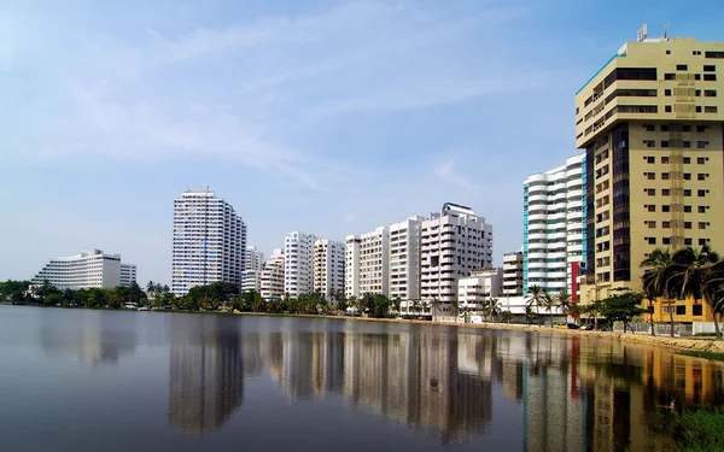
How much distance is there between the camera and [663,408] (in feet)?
97.6

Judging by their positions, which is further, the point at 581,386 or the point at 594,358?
the point at 594,358

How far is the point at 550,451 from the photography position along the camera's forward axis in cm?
2205

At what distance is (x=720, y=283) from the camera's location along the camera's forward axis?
6694 cm

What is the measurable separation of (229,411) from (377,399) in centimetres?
851

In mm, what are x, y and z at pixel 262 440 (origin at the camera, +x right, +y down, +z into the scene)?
(-3980, 8587, 23266)

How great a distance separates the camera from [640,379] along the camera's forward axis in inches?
1630

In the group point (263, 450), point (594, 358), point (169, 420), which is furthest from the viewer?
point (594, 358)

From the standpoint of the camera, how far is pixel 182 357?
51594mm

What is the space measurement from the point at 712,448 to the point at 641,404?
11379 mm

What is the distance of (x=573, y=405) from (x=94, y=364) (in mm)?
35006

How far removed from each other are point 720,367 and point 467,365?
2164 cm

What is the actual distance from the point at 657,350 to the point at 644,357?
12468 millimetres

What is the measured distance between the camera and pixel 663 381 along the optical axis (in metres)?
40.0

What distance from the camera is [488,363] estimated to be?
172ft

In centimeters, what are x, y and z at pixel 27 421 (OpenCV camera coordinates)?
(-1473, 860, 2559)

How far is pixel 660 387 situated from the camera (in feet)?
122

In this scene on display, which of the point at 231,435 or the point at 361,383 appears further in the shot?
the point at 361,383

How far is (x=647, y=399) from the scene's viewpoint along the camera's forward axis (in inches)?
1282

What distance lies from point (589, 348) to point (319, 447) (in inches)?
2322

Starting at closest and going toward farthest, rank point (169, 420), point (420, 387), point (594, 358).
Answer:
point (169, 420) → point (420, 387) → point (594, 358)

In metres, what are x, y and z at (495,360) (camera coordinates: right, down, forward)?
(12.54, 12.71, 54.72)

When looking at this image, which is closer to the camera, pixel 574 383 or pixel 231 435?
pixel 231 435
